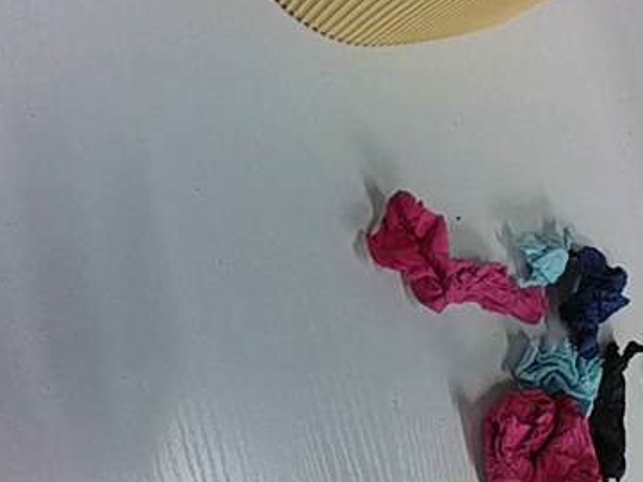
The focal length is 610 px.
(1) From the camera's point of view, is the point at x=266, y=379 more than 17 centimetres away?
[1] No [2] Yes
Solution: [2] Yes
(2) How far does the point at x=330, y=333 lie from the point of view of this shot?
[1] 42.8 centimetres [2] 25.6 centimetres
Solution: [2] 25.6 centimetres
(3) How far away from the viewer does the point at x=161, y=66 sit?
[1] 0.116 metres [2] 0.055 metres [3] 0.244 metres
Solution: [3] 0.244 metres
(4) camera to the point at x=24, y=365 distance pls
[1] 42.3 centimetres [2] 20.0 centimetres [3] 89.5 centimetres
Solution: [2] 20.0 centimetres
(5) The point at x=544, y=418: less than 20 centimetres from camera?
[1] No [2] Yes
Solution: [1] No
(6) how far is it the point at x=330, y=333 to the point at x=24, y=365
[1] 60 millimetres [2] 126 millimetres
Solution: [2] 126 millimetres
